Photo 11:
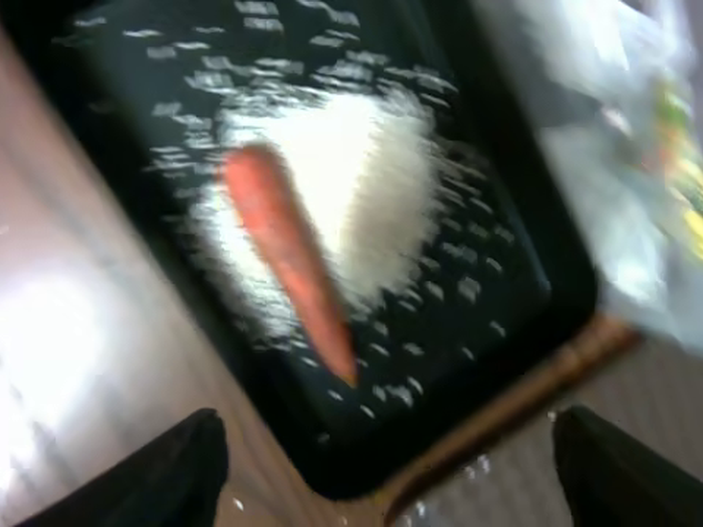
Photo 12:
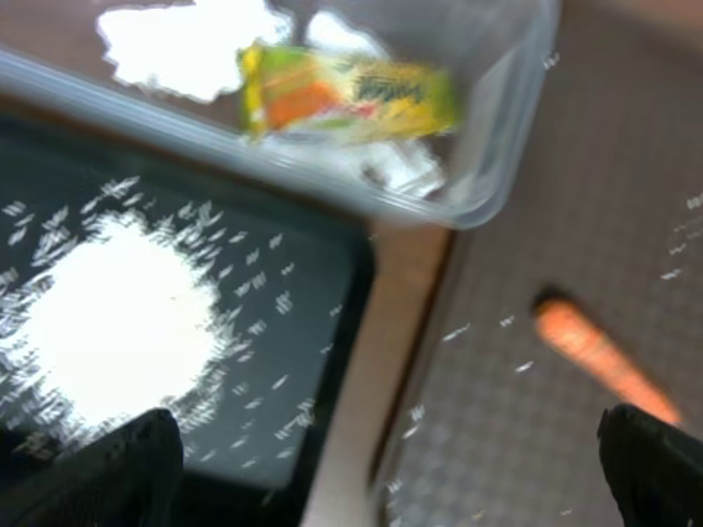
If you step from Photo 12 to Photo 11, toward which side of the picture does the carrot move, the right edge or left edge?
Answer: Left edge.
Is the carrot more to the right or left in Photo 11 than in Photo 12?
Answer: Left.
